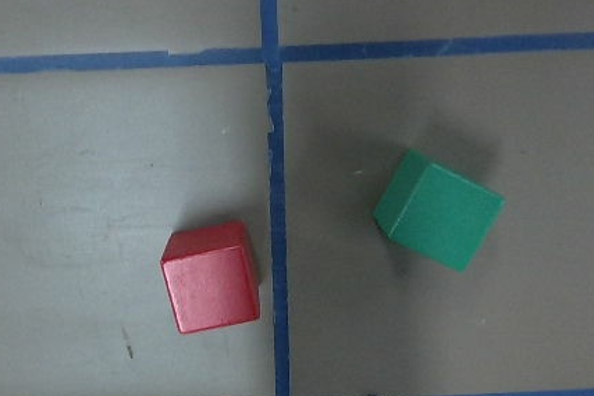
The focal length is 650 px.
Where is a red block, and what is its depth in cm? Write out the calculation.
Pixel: (207, 264)
Edges: (201, 230), (220, 326)
Apparent size = √((220 - 201)² + (326 - 230)²) = 98 px
True size ≈ 5.9 cm
Depth = focal length · true size / apparent size = 650 · 5.9 / 98 = 39.1 cm
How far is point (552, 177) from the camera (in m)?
0.408
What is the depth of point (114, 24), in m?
0.386
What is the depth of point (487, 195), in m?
0.358
